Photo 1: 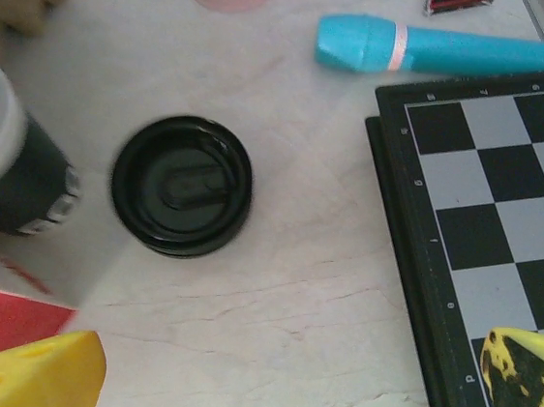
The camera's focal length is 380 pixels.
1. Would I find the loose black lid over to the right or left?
Left
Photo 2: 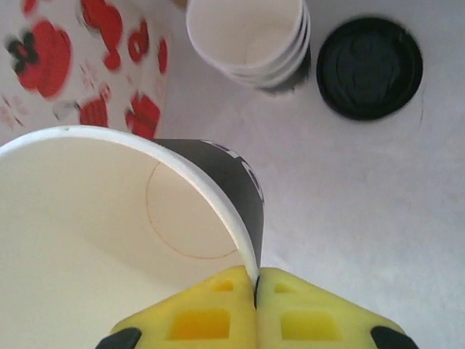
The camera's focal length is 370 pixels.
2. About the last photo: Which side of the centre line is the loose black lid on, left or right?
Right
